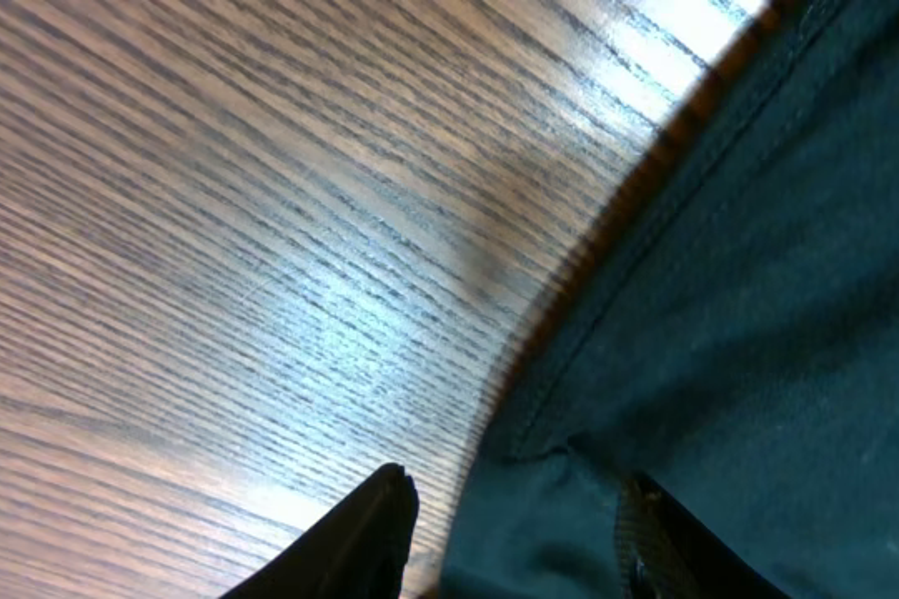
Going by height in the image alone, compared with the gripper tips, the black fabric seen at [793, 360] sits higher.
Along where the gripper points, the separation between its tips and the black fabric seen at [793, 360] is 0.035 m.
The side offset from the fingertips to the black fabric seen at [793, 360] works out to 0.065 m right.
